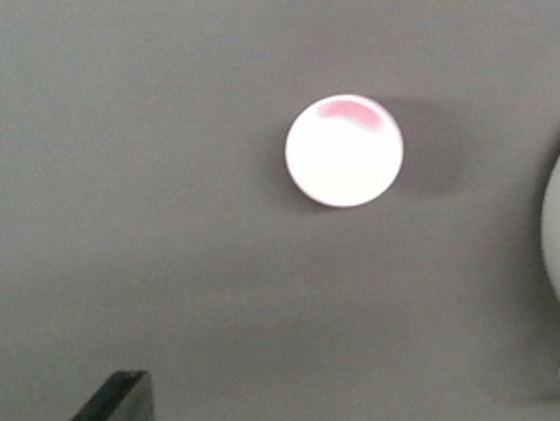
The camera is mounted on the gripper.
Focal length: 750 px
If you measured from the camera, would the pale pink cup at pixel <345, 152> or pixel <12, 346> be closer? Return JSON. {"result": "pale pink cup at pixel <345, 152>"}
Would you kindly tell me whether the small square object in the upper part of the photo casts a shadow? It's round, not square, and yes, it does.
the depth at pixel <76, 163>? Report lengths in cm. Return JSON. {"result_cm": 62.9}
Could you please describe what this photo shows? The photo looks down at a plain grey surface with a small, round, white and pink object on it. Part of a pale, curved object shows at the right edge, and a dark piece, likely a gripper finger, shows at the bottom left.
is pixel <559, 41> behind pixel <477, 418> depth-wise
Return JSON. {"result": false}
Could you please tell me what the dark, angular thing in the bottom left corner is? Likely a gripper finger
